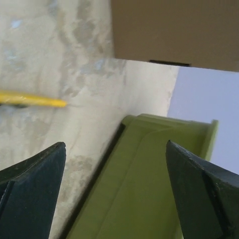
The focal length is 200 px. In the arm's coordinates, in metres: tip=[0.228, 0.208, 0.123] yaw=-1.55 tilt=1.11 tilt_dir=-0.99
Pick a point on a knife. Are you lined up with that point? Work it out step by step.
Knife: at (8, 97)
Where the gripper would land if it went straight down: (24, 119)
Error right in the picture ≈ -0.015 m
Error up in the picture ≈ 0.028 m
Picture right, in the arm's axes = (cos(yaw), sin(yaw)) = (cos(-1.55), sin(-1.55)) = (0.021, -1.000)
Picture up, in the arm's axes = (-sin(yaw), cos(yaw)) = (1.000, 0.021)
Move = error right × picture right + error up × picture up = -0.015 × (0.021, -1.000) + 0.028 × (1.000, 0.021) = (0.028, 0.016) m
New position = tip + move = (0.228, 0.208) + (0.028, 0.016) = (0.256, 0.224) m
Length of the move = √(0.028² + 0.016²) = 0.032 m
Lined up (within 0.02 m)? 0.032 ≥ 0.02, so no
